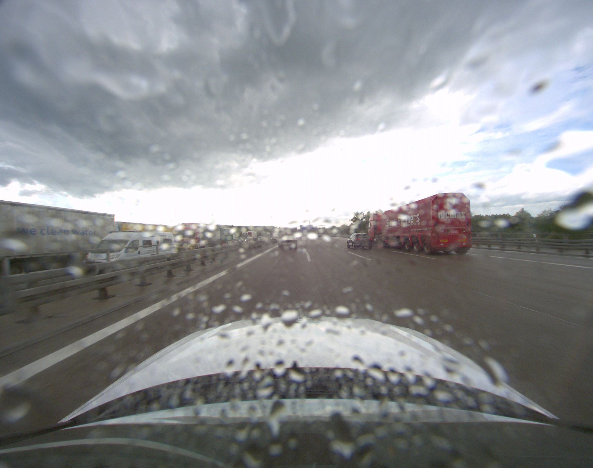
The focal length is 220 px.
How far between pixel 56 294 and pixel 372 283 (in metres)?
7.02

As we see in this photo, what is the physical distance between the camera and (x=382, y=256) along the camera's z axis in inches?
549

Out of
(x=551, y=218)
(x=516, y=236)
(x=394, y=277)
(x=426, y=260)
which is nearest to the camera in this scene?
(x=394, y=277)

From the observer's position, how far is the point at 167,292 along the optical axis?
5843 mm

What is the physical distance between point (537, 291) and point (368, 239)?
46.3 feet

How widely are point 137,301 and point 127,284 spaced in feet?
6.00

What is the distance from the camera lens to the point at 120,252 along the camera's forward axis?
12.8 m

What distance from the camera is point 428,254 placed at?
14.7 m

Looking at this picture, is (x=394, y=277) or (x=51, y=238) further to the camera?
(x=51, y=238)

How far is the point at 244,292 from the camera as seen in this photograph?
5.78 metres

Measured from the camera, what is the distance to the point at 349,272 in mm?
8567

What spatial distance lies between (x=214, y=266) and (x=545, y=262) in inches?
599

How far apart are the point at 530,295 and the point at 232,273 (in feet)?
28.7

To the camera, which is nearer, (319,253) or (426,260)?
(426,260)

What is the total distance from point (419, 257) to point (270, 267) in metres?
8.88

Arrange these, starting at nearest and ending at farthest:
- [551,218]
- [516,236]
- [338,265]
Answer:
[338,265] → [516,236] → [551,218]

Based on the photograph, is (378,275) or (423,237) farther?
(423,237)

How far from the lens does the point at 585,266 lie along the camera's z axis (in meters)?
8.68

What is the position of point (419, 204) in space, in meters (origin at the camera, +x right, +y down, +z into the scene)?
(8.51, -1.96, 15.84)

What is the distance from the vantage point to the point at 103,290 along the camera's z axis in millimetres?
5146

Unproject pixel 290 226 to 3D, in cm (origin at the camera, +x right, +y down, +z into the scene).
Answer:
(-109, -67, 2374)

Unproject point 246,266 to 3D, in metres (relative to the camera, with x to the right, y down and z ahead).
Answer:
(-2.57, 1.58, 10.44)

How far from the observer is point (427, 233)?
48.9ft
